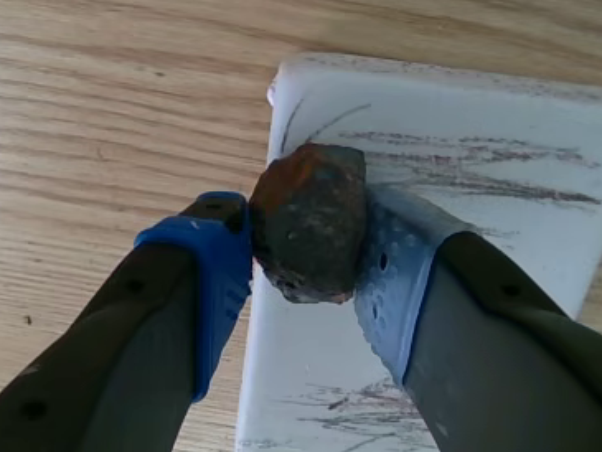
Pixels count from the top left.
What's the range from the camera to the spot at pixel 122,271? Approx. 104 mm.
Depth estimate for the spot at pixel 416,47, please. Approx. 117 mm.
Depth comparison between the spot at pixel 268,198 and the spot at pixel 299,84: which is farther? The spot at pixel 268,198.
Say the depth of the spot at pixel 202,370. Approx. 122 mm.
Estimate the camera's range to the spot at pixel 61,149. Approx. 130 mm.
Would you say the spot at pixel 218,78 sits under 160 mm away from the camera? Yes.
Between the spot at pixel 122,271 and the spot at pixel 299,84, how far is it? Approx. 42 mm.
